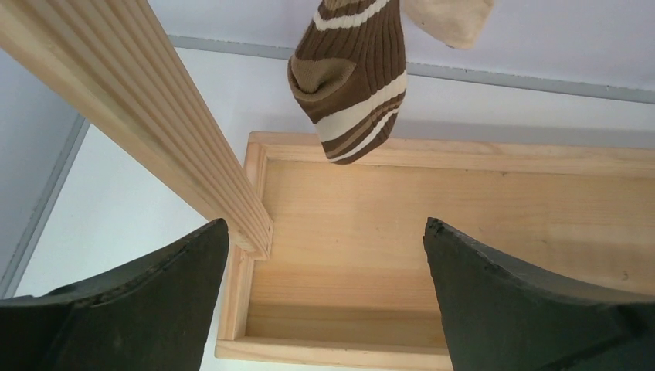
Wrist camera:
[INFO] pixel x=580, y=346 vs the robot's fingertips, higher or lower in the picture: lower
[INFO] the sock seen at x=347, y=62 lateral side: right
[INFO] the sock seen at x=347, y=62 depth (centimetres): 18.3
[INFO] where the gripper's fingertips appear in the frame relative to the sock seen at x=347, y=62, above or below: below
